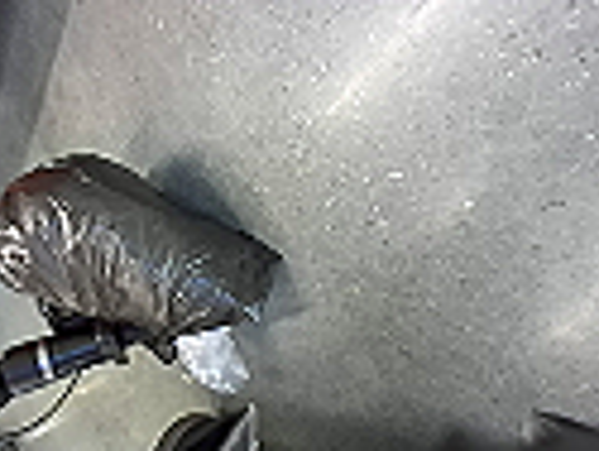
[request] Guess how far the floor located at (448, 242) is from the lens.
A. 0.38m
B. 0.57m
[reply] A. 0.38m
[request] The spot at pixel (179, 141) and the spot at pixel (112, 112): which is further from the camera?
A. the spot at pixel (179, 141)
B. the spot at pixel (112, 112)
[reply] B. the spot at pixel (112, 112)
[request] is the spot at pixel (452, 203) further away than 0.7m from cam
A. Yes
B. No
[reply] B. No
